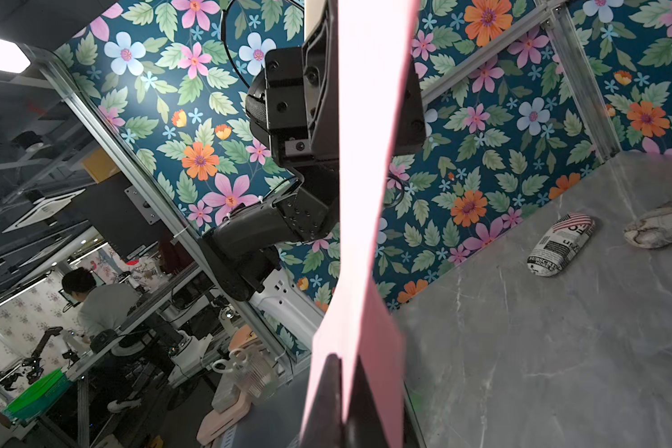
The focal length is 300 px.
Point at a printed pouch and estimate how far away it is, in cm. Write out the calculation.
Pixel: (560, 242)
Edge pixels: (535, 274), (585, 215)
Size in pixels = sqrt((585 - 535)**2 + (274 - 215)**2) = 77 px
Physical size ~ 16.4 cm
Depth = focal length * physical size / size in pixels = 300 * 16.4 / 77 = 63.9 cm
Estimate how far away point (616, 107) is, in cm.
73.5
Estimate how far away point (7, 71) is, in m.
0.526
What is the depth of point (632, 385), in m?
0.390
